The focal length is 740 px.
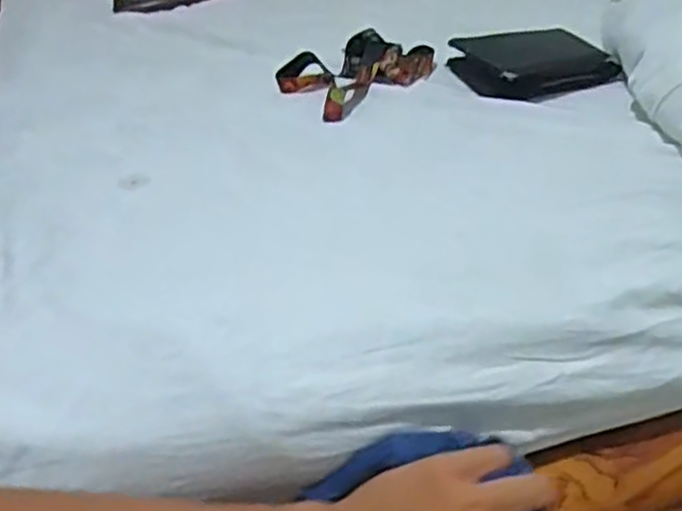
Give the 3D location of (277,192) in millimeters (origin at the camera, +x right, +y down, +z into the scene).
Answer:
(-41, -41, 477)

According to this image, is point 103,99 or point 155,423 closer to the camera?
point 155,423

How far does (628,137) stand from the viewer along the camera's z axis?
0.489m

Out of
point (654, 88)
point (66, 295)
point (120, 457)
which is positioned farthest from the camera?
point (654, 88)

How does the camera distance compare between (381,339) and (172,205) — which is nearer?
(381,339)

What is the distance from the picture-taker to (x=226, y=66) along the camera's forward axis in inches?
27.21

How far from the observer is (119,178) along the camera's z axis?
517 mm

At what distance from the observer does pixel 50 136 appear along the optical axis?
598mm

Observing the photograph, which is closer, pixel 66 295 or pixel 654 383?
pixel 654 383

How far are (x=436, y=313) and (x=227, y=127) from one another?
0.266 m

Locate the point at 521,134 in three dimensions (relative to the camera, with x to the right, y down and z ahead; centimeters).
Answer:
(12.3, -8.3, 49.8)

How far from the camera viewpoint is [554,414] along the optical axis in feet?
1.246

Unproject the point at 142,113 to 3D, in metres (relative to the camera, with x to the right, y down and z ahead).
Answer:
(-0.161, -0.115, 0.606)

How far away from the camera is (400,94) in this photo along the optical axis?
590 mm

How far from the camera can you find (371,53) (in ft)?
2.014

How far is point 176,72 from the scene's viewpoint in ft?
2.251

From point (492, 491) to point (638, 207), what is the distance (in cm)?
19.2

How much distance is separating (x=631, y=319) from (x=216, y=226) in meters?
0.245

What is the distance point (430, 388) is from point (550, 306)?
7.9 cm

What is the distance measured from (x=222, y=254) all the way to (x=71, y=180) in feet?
0.531

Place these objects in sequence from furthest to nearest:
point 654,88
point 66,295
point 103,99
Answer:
1. point 103,99
2. point 654,88
3. point 66,295

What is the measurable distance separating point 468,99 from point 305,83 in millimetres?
139

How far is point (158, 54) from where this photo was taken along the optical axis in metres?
0.734
